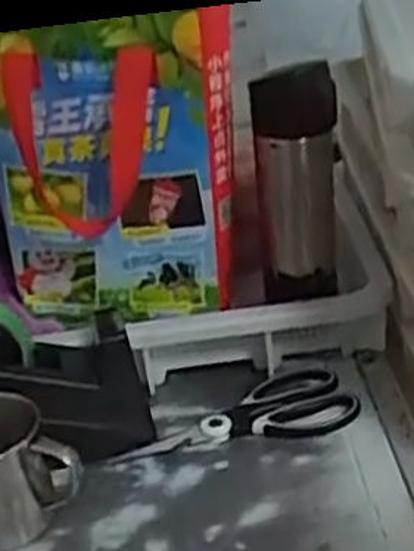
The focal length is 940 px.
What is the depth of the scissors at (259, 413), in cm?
74.5
